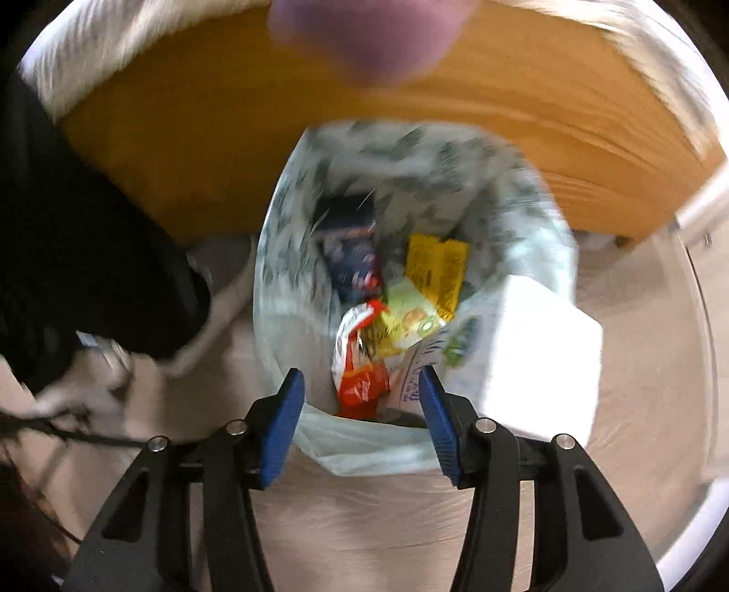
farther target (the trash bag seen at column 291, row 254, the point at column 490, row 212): the point at column 490, row 212
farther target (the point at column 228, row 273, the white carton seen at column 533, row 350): the point at column 228, row 273
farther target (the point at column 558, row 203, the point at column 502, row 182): the point at column 558, row 203
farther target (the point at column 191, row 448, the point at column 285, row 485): the point at column 285, row 485
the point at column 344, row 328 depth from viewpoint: 30 centimetres
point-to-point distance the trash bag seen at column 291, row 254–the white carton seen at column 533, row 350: 18 centimetres
